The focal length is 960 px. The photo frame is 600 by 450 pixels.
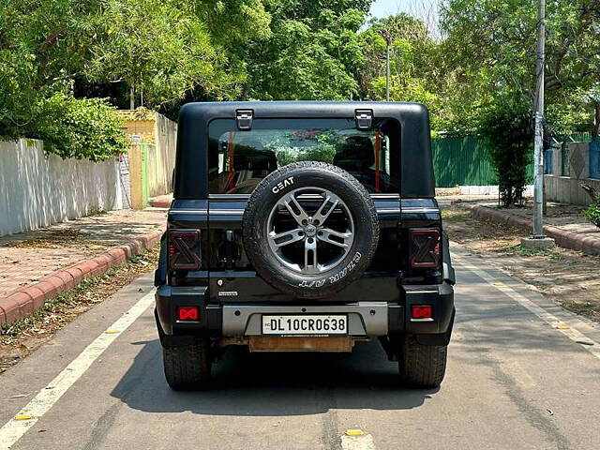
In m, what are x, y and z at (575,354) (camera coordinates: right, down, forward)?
(2.19, 1.03, 7.63)

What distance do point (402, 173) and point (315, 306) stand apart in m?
1.03

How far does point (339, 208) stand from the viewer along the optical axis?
5.80 m

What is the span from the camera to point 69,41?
1569cm

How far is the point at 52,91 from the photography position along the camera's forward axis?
18.5 m

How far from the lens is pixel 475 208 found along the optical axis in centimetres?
2538

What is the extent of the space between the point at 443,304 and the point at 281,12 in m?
36.2

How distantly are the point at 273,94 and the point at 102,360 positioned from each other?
32.9 metres

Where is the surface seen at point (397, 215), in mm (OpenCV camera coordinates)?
(604, -61, 5918)

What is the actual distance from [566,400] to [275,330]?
1947 mm

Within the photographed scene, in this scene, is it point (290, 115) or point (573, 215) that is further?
point (573, 215)

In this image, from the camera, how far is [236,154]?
21.1 ft

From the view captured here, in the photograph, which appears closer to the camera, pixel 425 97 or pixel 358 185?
pixel 358 185

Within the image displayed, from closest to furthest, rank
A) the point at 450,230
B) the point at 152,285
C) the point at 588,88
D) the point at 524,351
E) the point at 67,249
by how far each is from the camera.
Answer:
the point at 524,351
the point at 152,285
the point at 67,249
the point at 450,230
the point at 588,88

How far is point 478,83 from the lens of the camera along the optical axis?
24.6 meters

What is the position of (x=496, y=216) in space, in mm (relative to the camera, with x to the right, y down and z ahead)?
(4589, -208, 22422)

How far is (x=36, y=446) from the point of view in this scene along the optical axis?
5.29 meters

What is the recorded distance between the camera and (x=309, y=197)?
19.7ft

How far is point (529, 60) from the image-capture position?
21.3 metres

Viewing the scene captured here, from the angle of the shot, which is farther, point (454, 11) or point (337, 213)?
point (454, 11)

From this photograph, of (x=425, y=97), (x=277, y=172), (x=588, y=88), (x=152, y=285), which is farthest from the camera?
(x=425, y=97)

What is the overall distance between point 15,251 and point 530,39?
40.7 ft

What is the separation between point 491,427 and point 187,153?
8.33 feet
